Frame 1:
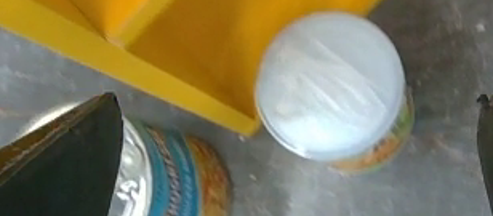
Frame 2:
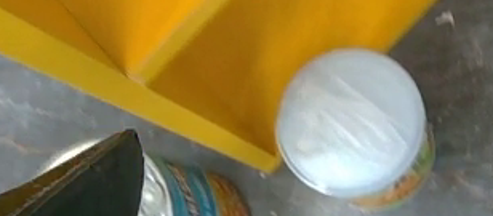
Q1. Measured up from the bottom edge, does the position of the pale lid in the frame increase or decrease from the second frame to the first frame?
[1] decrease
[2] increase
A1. [2] increase

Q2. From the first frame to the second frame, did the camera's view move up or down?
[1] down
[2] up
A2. [2] up

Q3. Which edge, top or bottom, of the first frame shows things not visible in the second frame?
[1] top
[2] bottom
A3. [2] bottom

